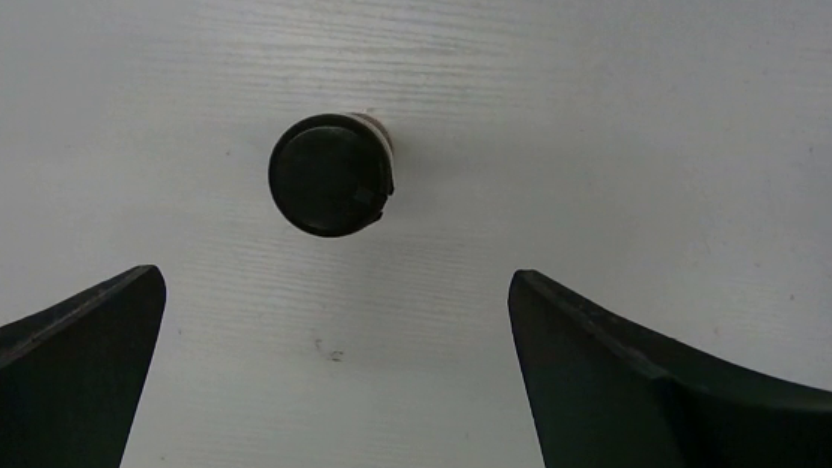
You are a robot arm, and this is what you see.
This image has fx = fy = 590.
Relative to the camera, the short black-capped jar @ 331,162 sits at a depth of 187 millimeters.
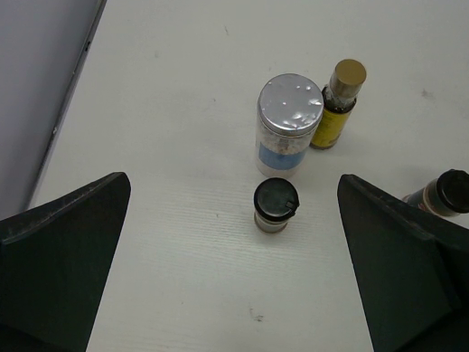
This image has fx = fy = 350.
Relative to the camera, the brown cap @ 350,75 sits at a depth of 311 millimeters.
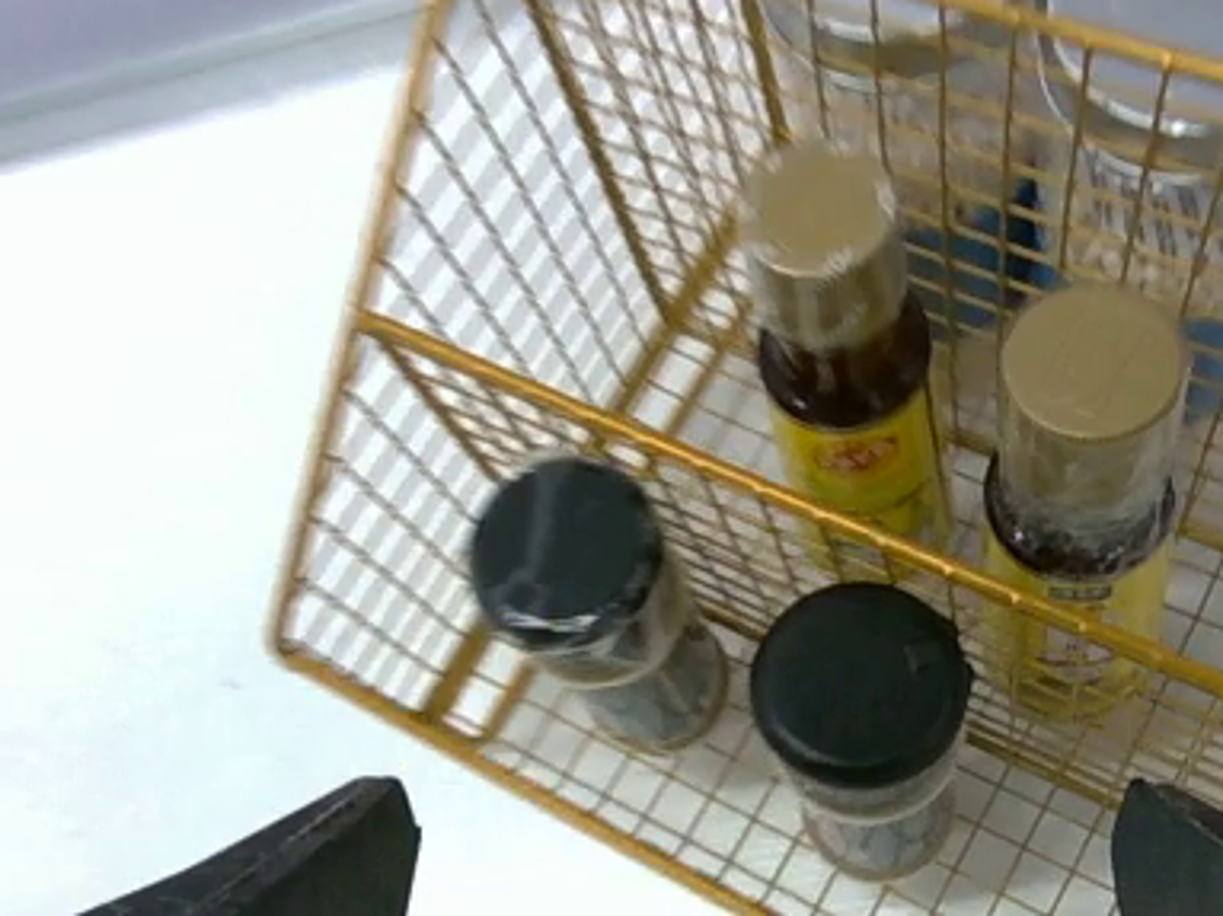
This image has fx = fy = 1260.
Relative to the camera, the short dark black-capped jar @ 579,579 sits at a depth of 247 millimeters.
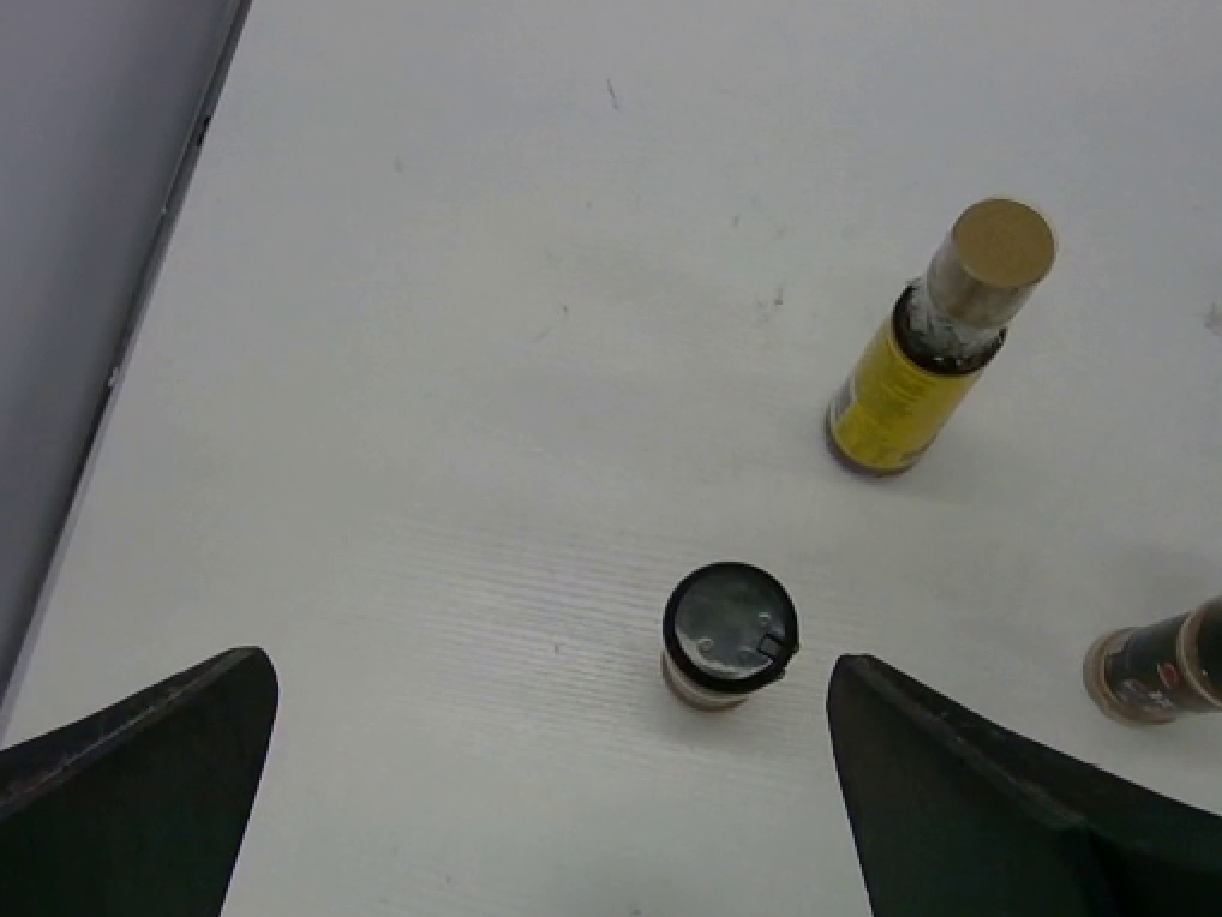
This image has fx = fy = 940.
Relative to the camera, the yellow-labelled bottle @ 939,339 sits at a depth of 287 millimeters.
